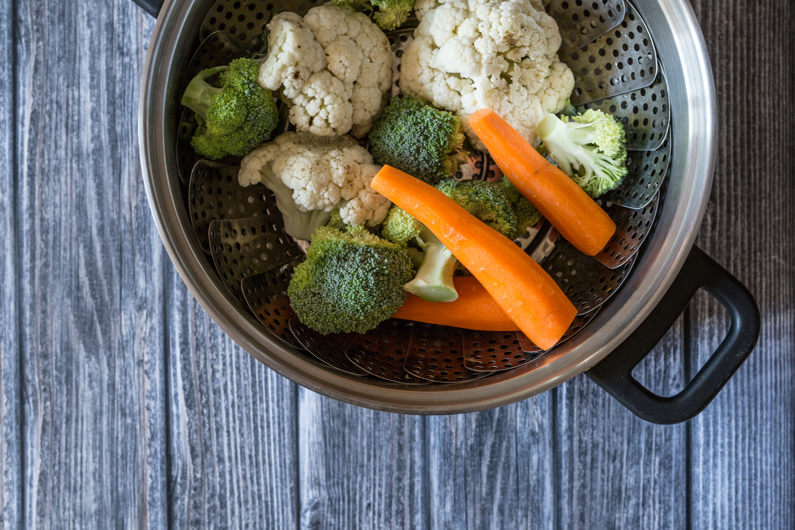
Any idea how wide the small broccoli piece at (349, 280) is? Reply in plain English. The physical width of the small broccoli piece at (349, 280) comes out to 0.059 m.
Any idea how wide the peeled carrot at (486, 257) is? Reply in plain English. The physical width of the peeled carrot at (486, 257) comes out to 0.023 m.
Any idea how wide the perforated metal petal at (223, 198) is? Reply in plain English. The physical width of the perforated metal petal at (223, 198) comes out to 0.043 m.
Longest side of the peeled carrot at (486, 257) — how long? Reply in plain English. At its longest, the peeled carrot at (486, 257) measures roughly 0.114 m.
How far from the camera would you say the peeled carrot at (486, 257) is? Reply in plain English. The camera is separated from the peeled carrot at (486, 257) by 0.266 m.
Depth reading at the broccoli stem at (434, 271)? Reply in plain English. The distance between the lens and the broccoli stem at (434, 271) is 0.276 m.
